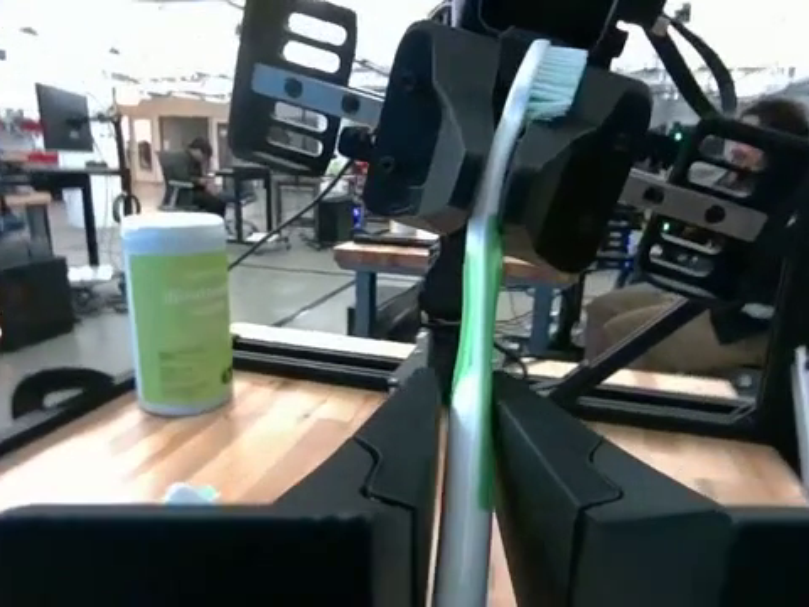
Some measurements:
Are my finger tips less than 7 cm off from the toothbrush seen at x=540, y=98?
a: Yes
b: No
b

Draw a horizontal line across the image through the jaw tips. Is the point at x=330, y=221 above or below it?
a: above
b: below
a

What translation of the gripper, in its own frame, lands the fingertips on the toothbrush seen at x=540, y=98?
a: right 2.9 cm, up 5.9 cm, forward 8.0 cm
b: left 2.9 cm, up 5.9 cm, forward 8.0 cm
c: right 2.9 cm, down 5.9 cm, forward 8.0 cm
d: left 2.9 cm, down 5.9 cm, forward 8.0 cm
a

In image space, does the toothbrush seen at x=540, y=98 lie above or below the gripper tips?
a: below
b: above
b

